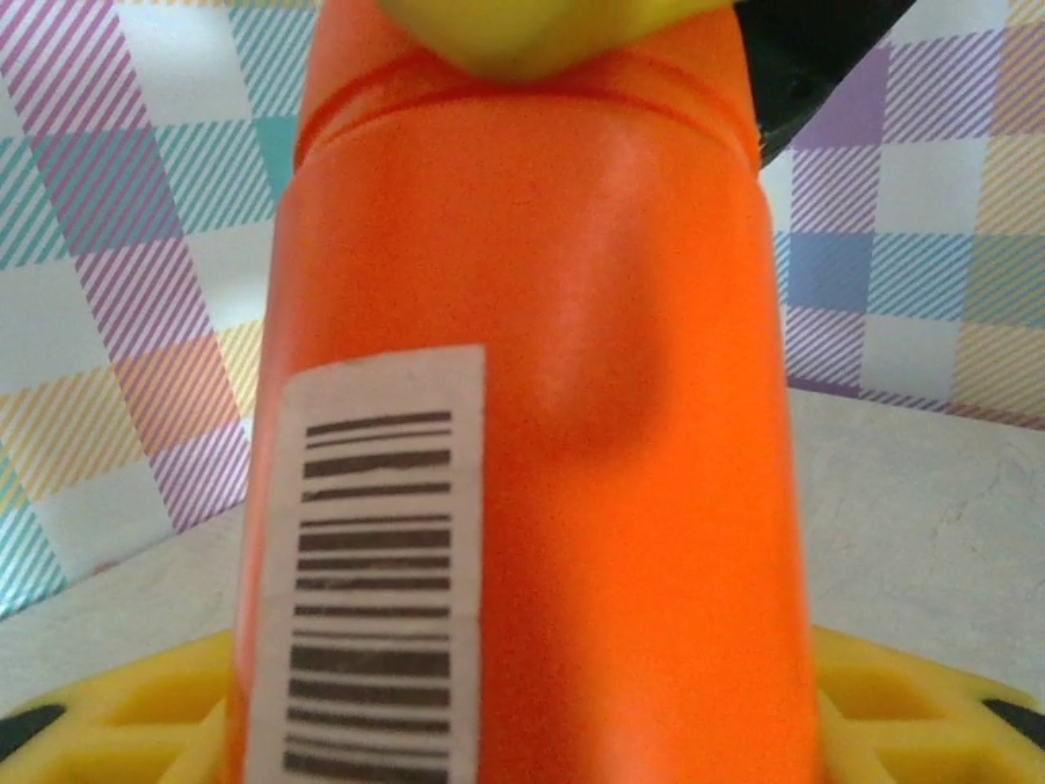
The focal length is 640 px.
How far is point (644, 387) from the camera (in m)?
0.050
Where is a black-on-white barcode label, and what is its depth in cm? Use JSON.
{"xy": [364, 694], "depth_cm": 4.8}
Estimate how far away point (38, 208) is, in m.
0.473
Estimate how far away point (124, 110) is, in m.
0.503
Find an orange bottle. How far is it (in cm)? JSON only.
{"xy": [567, 227], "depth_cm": 5.1}
